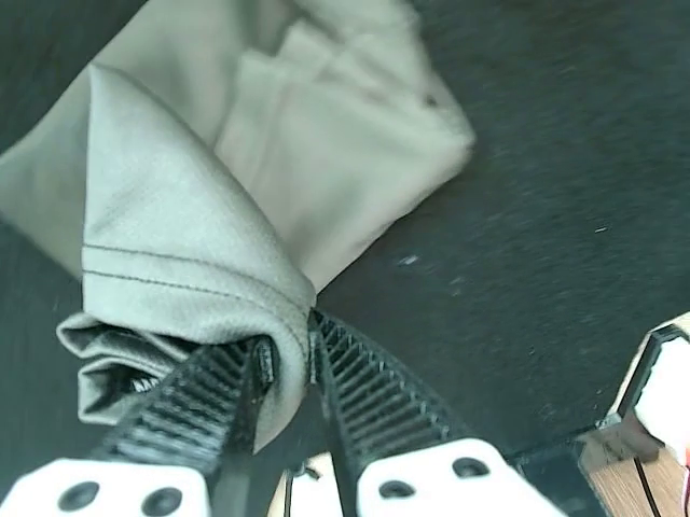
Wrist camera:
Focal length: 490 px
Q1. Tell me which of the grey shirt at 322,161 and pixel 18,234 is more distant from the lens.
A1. Pixel 18,234 is the more distant one.

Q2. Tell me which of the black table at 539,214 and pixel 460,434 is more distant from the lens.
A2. The black table at 539,214 is the more distant one.

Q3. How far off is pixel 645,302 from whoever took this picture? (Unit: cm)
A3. Its depth is about 23.2 centimeters.

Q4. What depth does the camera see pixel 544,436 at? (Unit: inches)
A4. Maybe 10.3 inches.

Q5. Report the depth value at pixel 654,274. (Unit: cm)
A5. That's 22.7 centimeters.

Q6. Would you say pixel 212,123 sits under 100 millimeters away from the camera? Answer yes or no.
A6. no

